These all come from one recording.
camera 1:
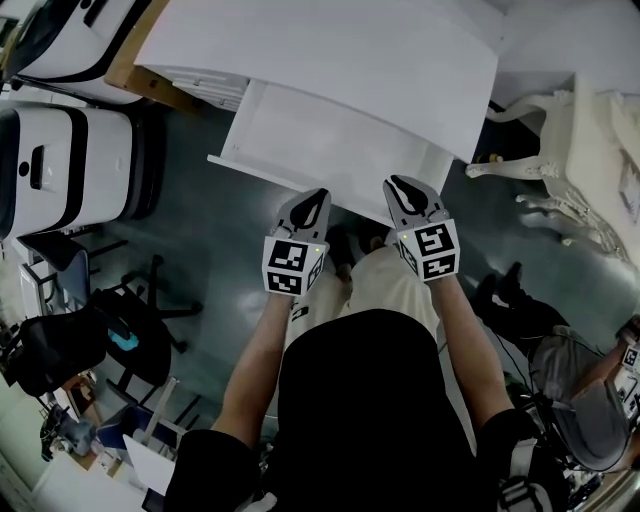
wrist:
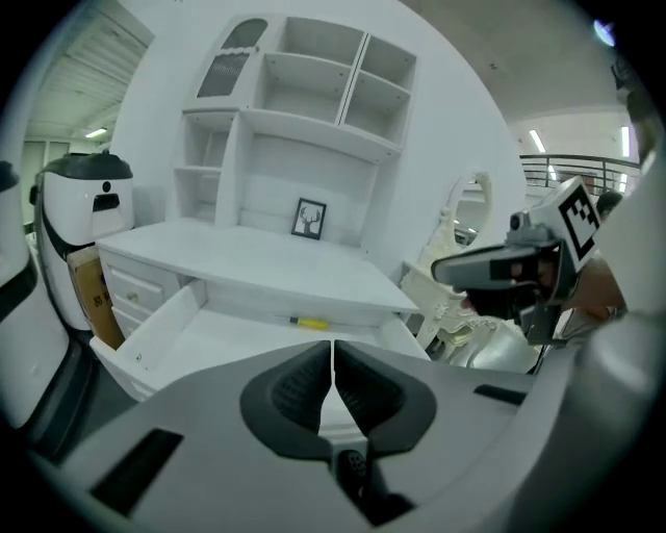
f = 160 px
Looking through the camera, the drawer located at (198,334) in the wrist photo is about 0.275 meters away.
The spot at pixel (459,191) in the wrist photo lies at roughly 0.909 meters from the camera.
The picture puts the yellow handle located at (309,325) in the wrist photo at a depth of 0.423 meters.
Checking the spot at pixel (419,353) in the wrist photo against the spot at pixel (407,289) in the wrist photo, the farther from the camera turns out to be the spot at pixel (407,289) in the wrist photo.
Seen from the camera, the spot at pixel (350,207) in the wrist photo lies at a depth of 0.887 meters.
